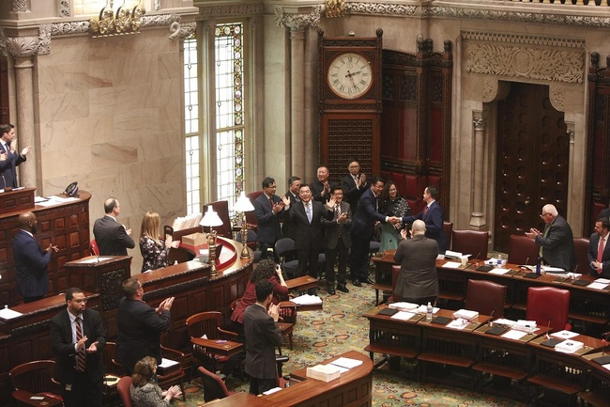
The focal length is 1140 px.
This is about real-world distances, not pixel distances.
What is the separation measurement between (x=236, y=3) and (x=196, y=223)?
4193 mm

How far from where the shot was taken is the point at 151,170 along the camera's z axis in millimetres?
16609

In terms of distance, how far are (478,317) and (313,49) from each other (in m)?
6.97

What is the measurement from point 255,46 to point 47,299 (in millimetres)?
7827

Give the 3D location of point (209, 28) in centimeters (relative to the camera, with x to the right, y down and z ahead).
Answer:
(-152, -279, 1827)

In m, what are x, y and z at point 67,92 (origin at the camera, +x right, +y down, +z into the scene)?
(-3.18, -1.48, 15.29)

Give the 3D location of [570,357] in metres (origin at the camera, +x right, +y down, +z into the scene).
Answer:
(2.78, 1.61, 11.98)

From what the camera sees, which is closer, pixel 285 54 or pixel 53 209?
pixel 53 209

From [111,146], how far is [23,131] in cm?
146

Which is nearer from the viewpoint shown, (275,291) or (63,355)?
(63,355)

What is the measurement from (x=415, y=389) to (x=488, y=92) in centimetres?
628

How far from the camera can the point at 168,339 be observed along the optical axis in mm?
13047

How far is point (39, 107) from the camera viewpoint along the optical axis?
588 inches

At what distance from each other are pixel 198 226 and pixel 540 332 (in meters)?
5.28

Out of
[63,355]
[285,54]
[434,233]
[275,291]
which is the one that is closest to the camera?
[63,355]

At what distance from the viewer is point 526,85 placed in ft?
57.8

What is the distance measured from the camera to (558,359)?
12.1 metres

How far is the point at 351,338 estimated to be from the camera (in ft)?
47.9

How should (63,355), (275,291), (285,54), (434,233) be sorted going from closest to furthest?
(63,355) → (275,291) → (434,233) → (285,54)

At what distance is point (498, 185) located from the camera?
18203mm

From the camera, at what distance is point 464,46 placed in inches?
706

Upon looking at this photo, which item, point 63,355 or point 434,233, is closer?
point 63,355

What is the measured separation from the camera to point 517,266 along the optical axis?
48.9 feet
